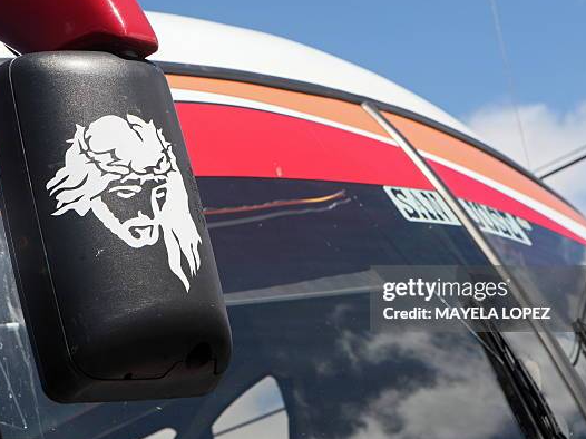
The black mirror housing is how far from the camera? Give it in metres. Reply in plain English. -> The camera is 1.61 m from the black mirror housing.
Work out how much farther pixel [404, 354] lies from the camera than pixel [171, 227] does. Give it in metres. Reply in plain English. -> Looks like 0.80 m.
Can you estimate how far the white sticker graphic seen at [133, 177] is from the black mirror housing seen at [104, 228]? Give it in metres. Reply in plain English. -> About 0.07 m.
